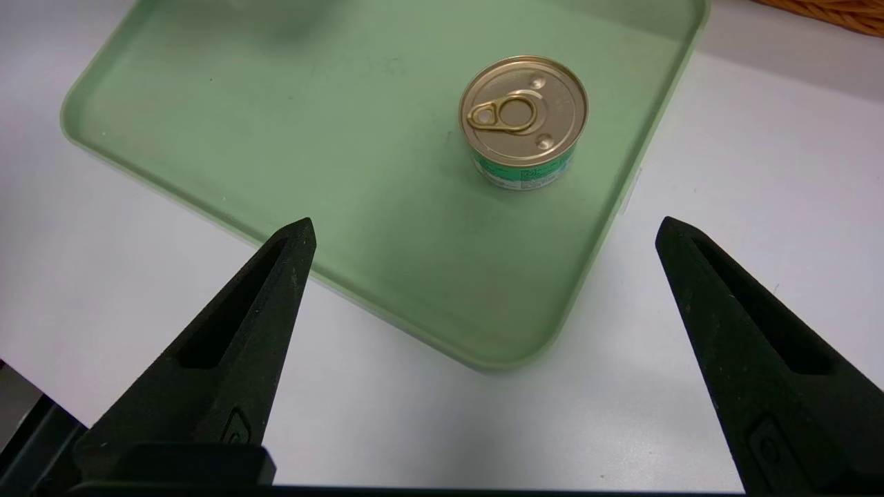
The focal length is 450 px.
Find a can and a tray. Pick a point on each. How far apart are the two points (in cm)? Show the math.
Can: at (523, 101), depth ≈ 23.6 cm
Tray: at (271, 104), depth ≈ 30.4 cm
Gap across the image ≈ 16.1 cm
Depth gap = 30.4 − 23.6 = 6.8 cm
Total distance = √(gap across the image² + depth gap²) = √(16.1² + 6.8²) = 17.5 cm
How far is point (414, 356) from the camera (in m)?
0.244
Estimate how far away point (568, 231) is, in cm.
24.8
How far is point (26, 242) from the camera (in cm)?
30.9
